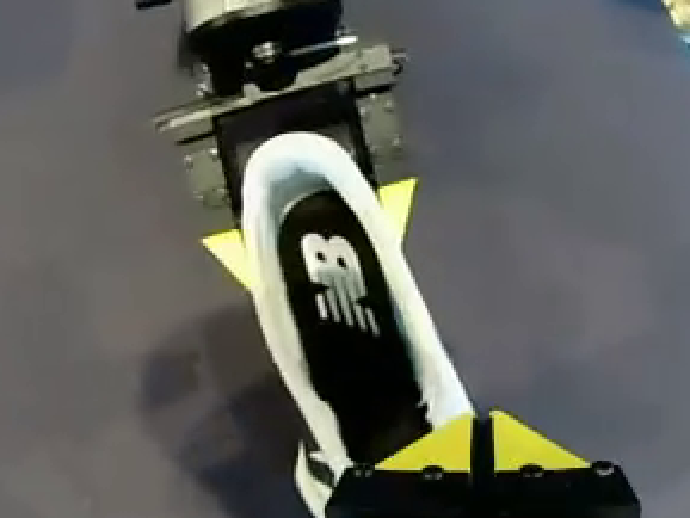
The camera sees the dark insole at x=340, y=313 at a depth of 26.9cm.
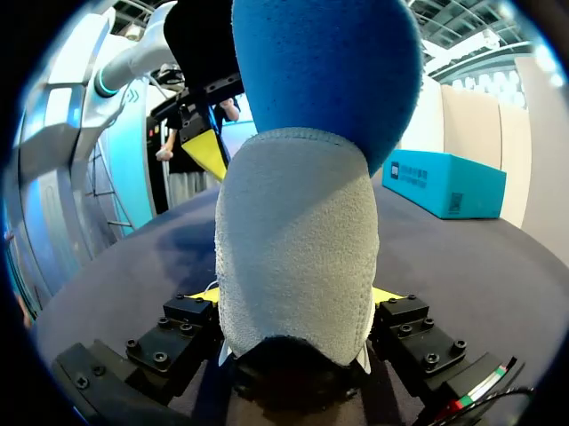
The camera sees pixel x=447, y=158 at a depth of 27.8cm.
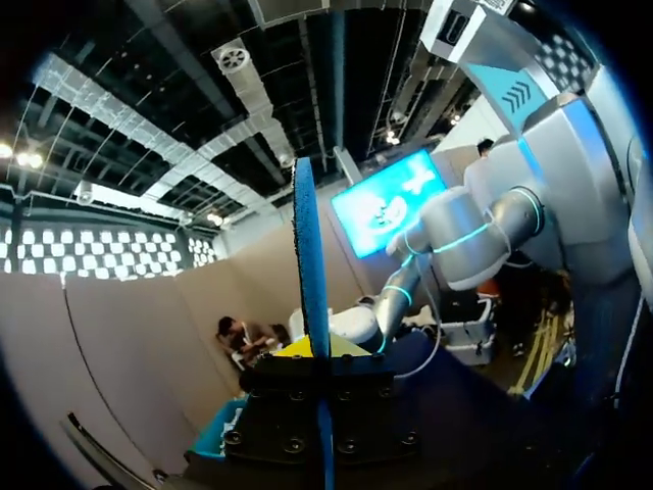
The camera sees the insole at x=309, y=255 at a depth of 7.9cm.
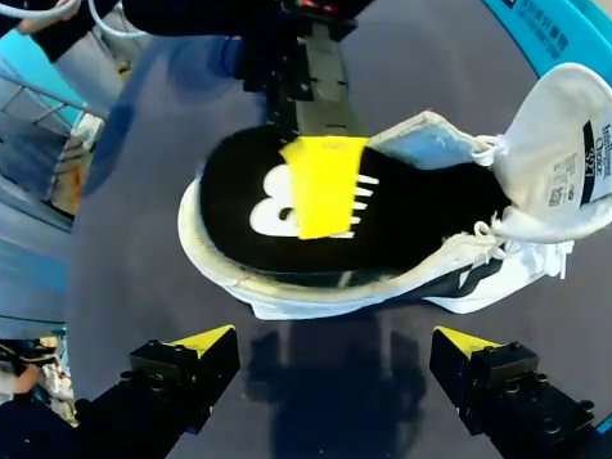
The camera sees pixel x=286, y=424 at a depth of 17.4cm.
